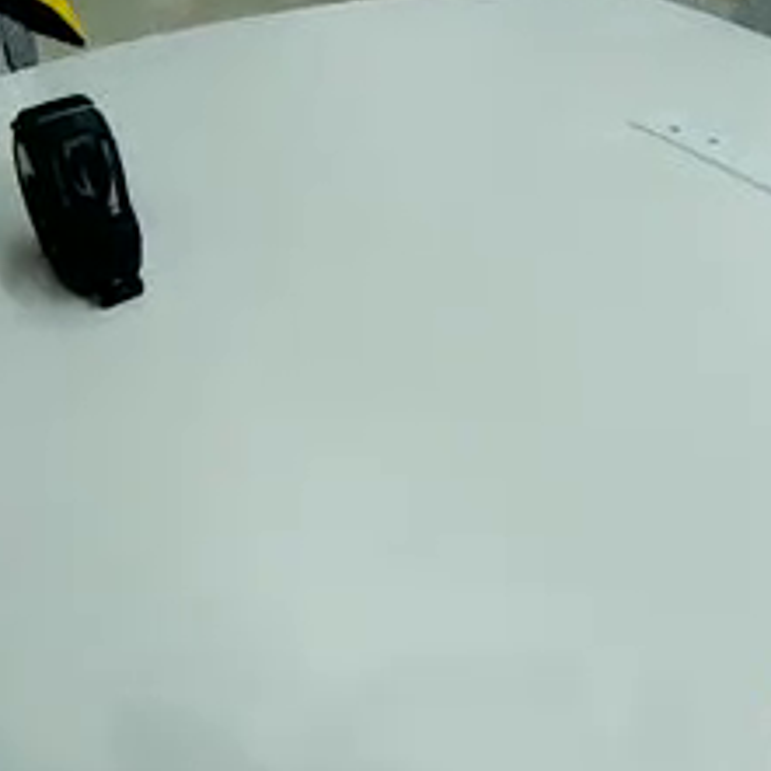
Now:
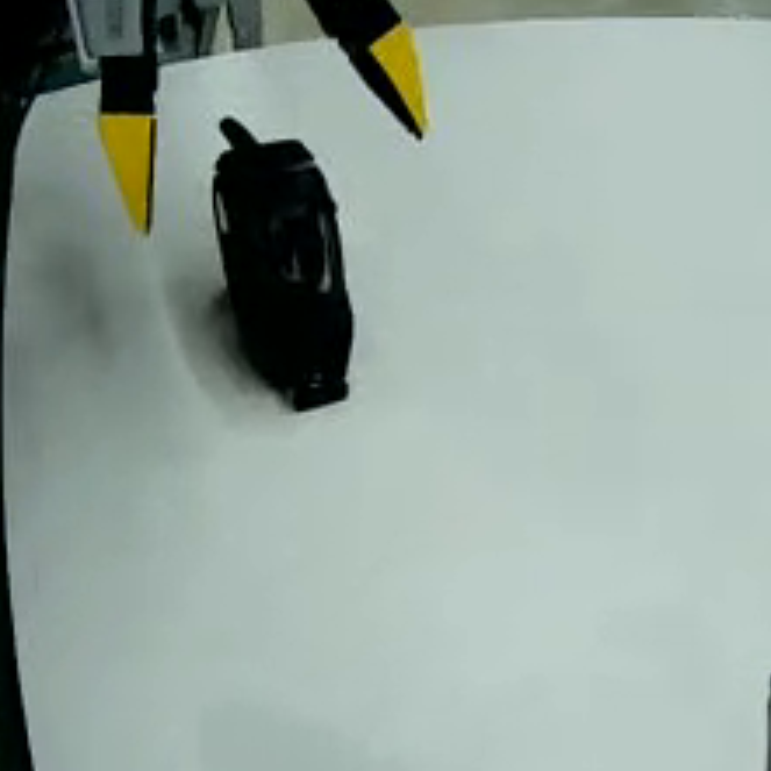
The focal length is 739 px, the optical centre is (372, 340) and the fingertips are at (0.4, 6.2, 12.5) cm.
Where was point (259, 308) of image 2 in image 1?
[61, 232]
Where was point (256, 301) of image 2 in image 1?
[57, 227]
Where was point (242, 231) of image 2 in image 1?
[42, 173]
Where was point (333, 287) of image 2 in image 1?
[120, 203]
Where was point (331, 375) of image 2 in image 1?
[128, 275]
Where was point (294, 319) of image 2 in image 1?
[92, 237]
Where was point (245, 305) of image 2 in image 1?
[50, 234]
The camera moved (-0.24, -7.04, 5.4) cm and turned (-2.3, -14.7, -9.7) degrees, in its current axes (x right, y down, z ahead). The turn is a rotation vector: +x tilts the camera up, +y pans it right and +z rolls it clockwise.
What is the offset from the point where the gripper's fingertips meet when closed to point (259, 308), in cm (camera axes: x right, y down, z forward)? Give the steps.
In image 1: (61, 232)
Lens distortion: too large to triangulate
Depth ≈ 29.9 cm
Right of the camera = (x − centre x) × depth ÷ focal length = (259 − 372) × 29.9 ÷ 739 = -4.6 cm
Down from the camera = (y − centre y) × depth ÷ focal length = (308 − 340) × 29.9 ÷ 739 = -1.3 cm
Offset = (right, down, depth) − fingertips = (-4.6, -1.3, 29.9) − (0.4, 6.2, 12.5) = (-5.0, -7.5, 17.4) cm
Between the fingers? no
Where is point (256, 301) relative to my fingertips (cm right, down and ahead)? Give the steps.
In image 1: (57, 227)
Lens distortion: too large to triangulate
Depth ≈ 29.9 cm
Right of the camera = (x − centre x) × depth ÷ focal length = (256 − 372) × 29.9 ÷ 739 = -4.7 cm
Down from the camera = (y − centre y) × depth ÷ focal length = (301 − 340) × 29.9 ÷ 739 = -1.6 cm
Offset = (right, down, depth) − fingertips = (-4.7, -1.6, 29.9) − (0.4, 6.2, 12.5) = (-5.1, -7.8, 17.4) cm
Between the fingers? no
